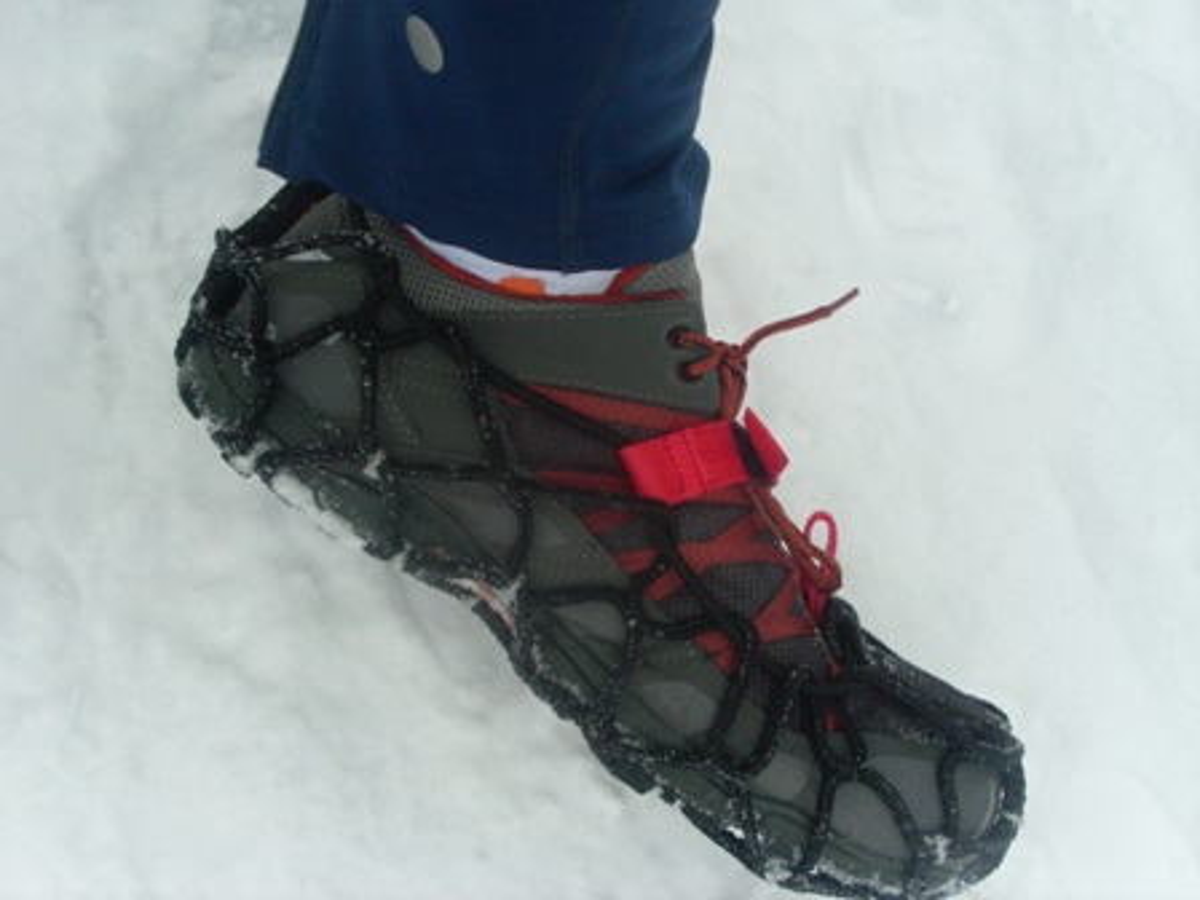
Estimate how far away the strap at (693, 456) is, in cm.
42.0
